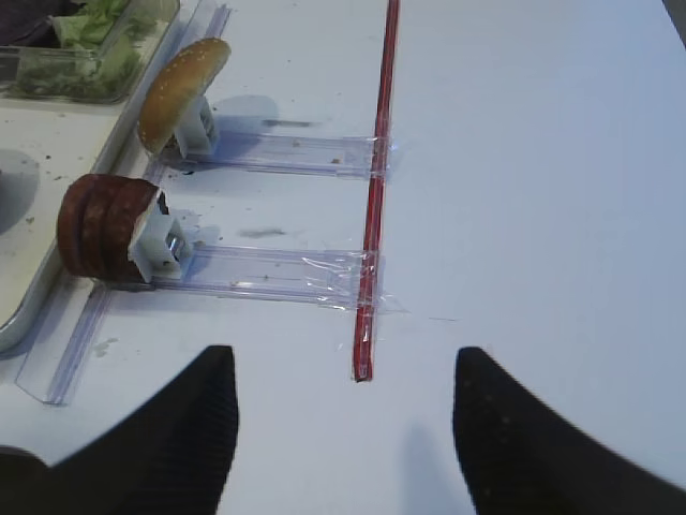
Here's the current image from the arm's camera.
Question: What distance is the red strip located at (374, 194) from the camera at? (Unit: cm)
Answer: around 37.9 centimetres

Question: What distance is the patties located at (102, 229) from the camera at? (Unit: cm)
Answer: around 29.4 centimetres

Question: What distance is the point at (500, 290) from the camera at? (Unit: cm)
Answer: around 33.0 centimetres

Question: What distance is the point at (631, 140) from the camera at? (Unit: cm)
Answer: around 40.8 centimetres

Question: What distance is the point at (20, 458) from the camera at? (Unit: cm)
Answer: around 27.8 centimetres

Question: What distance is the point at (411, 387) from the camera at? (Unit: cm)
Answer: around 29.4 centimetres

